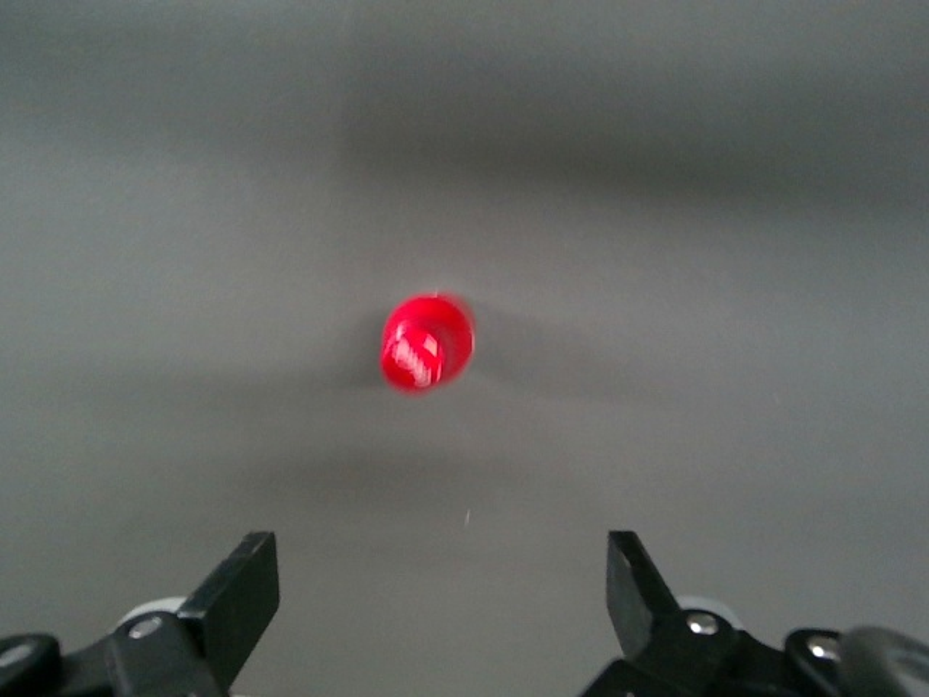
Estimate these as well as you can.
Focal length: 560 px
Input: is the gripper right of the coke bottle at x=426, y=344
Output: Yes
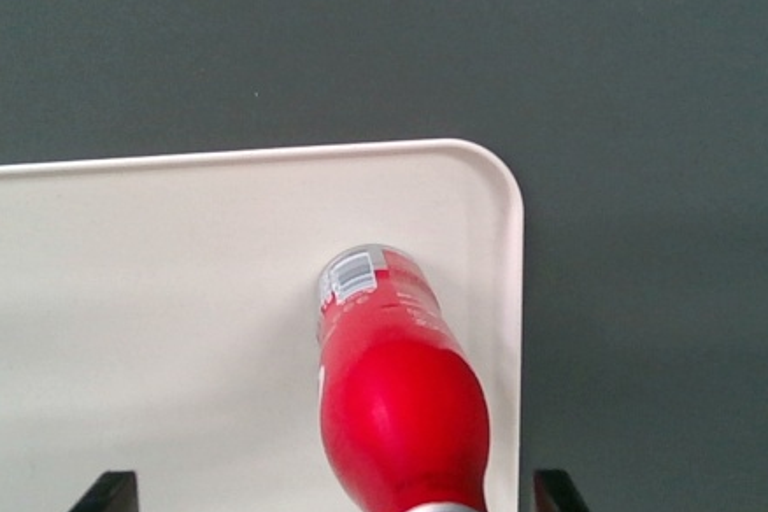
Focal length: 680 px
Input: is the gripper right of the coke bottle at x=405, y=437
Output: No
